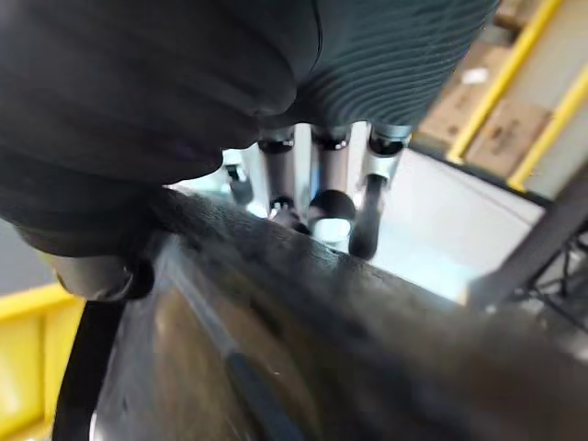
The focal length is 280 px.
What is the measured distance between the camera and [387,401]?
0.070 metres

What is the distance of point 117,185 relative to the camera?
63mm

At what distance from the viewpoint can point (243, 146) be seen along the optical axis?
6.9 cm

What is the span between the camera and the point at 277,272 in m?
0.076

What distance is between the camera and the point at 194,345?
0.250 feet

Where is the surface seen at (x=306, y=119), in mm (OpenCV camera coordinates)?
(7, -37, 92)

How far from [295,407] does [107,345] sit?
0.212 ft

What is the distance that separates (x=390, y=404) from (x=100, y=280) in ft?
0.276

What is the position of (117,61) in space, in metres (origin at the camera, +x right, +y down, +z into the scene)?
(-0.025, -0.025, 0.041)

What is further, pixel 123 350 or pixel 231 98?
pixel 123 350

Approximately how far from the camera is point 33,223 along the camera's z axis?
0.061 metres

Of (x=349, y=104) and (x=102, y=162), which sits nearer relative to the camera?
(x=102, y=162)

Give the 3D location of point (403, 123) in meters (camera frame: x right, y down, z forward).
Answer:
(0.038, -0.035, 0.090)

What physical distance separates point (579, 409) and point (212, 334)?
11.3 cm

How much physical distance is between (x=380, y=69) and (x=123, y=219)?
0.239ft

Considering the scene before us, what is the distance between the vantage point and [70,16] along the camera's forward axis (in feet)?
0.116

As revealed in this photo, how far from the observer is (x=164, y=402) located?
88mm

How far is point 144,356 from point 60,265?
0.115 ft

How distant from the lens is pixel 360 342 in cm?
7.7

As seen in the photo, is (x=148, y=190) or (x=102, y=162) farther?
(x=148, y=190)

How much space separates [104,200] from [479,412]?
0.109 metres
